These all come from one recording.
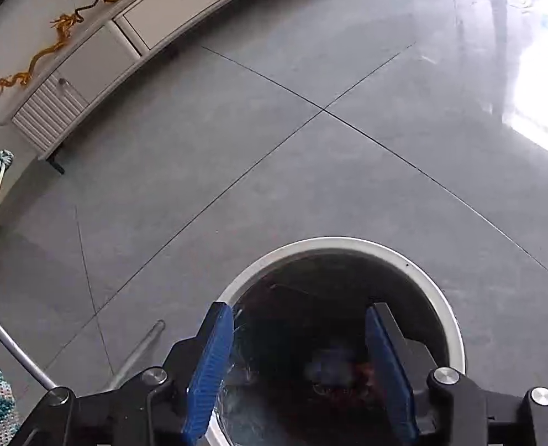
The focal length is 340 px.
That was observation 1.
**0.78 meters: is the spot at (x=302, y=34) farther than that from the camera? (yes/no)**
yes

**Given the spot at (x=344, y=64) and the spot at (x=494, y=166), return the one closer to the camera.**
It looks like the spot at (x=494, y=166) is nearer.

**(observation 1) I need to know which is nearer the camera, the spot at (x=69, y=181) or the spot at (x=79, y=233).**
Going with the spot at (x=79, y=233).

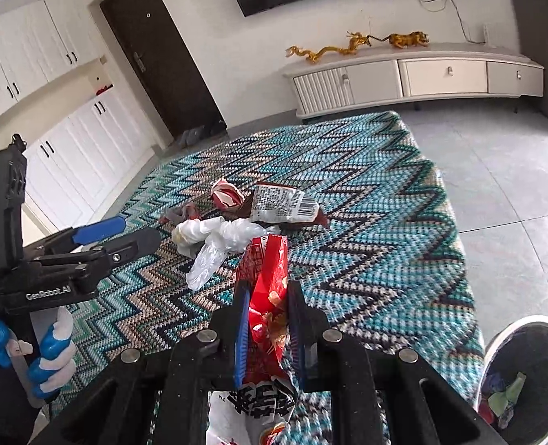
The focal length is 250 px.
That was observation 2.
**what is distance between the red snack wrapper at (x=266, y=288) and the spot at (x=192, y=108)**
Around 2.649 meters.

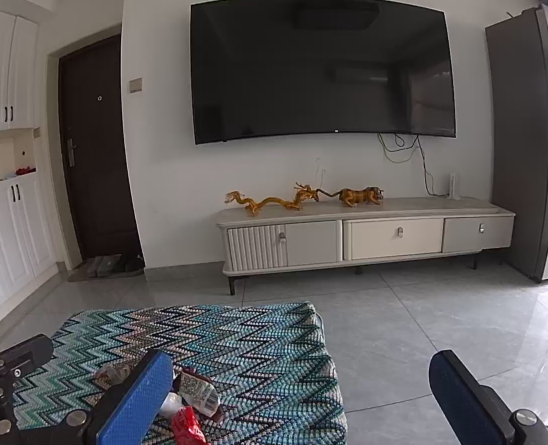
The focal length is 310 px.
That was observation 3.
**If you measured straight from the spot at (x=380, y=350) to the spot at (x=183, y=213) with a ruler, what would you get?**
Best guess: 1.342 meters.

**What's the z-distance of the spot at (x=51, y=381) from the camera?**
Somewhere near 0.379 meters.

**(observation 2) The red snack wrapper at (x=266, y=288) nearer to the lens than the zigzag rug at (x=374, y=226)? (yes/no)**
yes

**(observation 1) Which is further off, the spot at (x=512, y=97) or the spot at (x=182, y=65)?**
The spot at (x=182, y=65), by depth.

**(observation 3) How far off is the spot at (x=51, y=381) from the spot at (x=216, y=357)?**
About 0.318 meters apart.

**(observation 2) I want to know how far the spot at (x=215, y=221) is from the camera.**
The camera is 0.276 meters from the spot at (x=215, y=221).

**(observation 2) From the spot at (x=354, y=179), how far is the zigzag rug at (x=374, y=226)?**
That's roughly 0.081 meters.

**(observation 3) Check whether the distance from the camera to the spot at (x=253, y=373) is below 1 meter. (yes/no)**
yes

